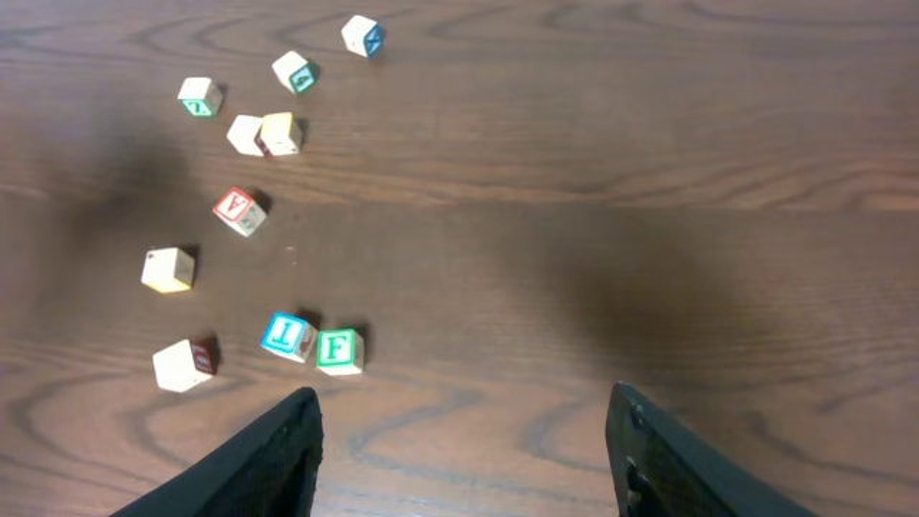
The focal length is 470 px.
As far as I can tell, the green block @ (339, 343) is 15 inches from the camera.
From the viewpoint of this photo, the cream-faced wooden cube @ (167, 277) is 16 inches away.
The direct distance between the green block @ (339, 343) and the cream-faced wooden cube @ (167, 277) works out to 7 inches.
